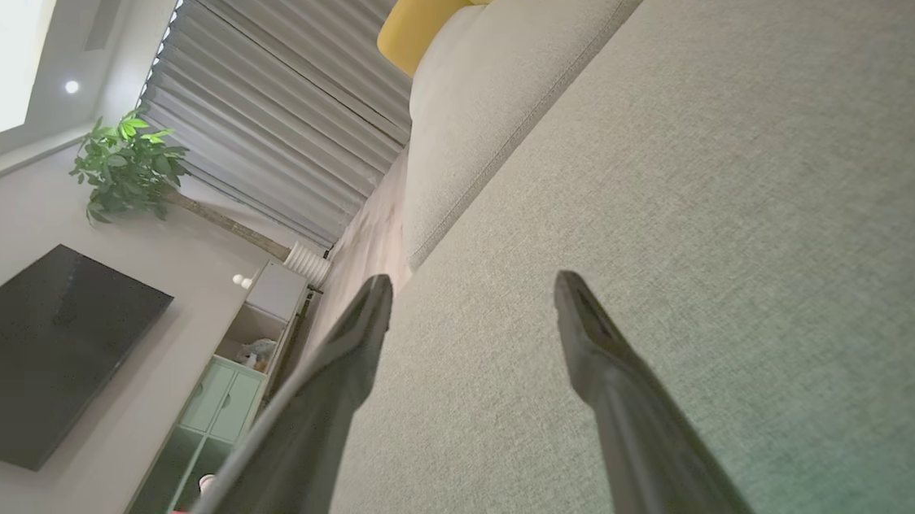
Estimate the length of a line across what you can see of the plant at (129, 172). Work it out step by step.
Actual span: about 72.9 cm
Endpoints: (126, 113), (131, 212)
Span in the image = sqrt((131 - 126)^2 + (212 - 113)^2) = 99 px
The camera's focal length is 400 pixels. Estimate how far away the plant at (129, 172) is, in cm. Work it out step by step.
Distance from the camera = focal length * actual span / span in the image = 400 * 72.9 / 99 = 294.5 cm
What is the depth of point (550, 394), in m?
0.20
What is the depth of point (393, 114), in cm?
357.6
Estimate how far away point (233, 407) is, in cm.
212.4
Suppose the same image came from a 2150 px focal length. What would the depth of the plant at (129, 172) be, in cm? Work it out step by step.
Distance from the camera = focal length * actual span / span in the image = 2150 * 72.9 / 99 = 1583.2 cm
